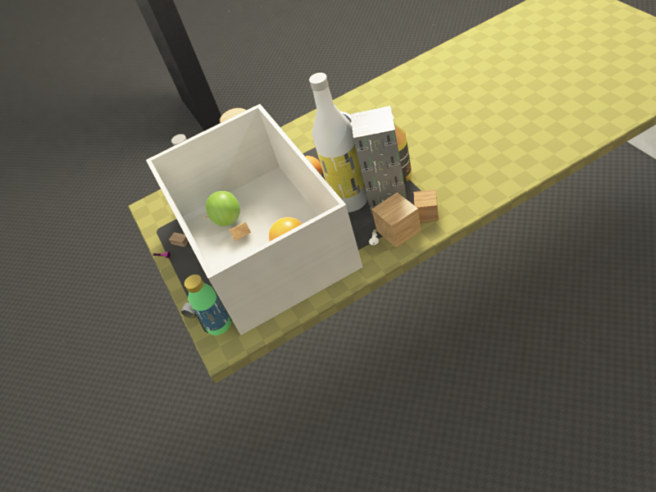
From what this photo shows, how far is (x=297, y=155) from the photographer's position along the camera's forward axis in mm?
1204

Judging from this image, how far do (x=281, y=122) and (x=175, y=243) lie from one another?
1.345m

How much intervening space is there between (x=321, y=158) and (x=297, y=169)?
2.85 inches

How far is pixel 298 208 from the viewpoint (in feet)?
4.401

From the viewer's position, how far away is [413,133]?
56.29 inches

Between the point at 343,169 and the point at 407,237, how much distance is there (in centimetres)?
17.8

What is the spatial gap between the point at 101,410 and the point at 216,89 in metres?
1.560

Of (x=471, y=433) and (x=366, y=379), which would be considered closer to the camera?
(x=471, y=433)

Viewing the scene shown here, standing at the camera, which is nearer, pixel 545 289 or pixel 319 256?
pixel 319 256

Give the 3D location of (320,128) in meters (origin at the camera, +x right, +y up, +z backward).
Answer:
(-0.014, 0.216, -1.166)

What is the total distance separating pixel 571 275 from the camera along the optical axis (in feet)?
5.943

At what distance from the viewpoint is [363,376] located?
1.740 m

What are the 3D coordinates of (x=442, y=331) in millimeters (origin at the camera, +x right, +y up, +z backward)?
(320, -240, -1780)

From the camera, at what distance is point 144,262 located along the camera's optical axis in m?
2.221

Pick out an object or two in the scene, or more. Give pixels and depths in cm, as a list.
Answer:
- cube (397, 220): 117.8 cm
- bottle (207, 306): 110.9 cm
- box (378, 154): 116.5 cm

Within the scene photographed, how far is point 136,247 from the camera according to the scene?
2.283m

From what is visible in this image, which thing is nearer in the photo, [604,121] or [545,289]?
[604,121]

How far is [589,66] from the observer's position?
1450 mm
